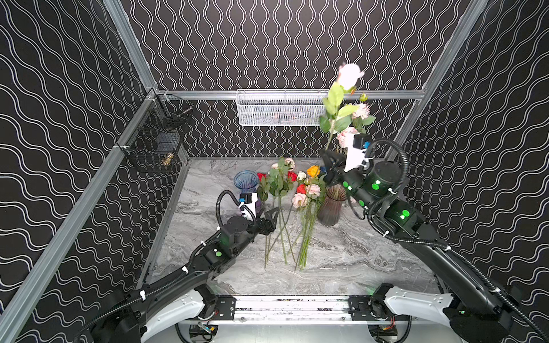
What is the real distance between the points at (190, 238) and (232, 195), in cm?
45.8
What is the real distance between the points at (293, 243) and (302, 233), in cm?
6.1
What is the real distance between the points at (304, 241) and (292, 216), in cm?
13.6
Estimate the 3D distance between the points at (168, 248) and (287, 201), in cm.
55.7
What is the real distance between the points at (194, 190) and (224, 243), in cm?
58.1
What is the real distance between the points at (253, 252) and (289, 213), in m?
0.239
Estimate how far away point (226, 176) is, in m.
1.146
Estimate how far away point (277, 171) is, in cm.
109.9
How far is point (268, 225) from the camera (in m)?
0.674
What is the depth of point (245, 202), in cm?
64.8
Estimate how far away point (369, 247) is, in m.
0.902
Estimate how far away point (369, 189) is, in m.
0.453
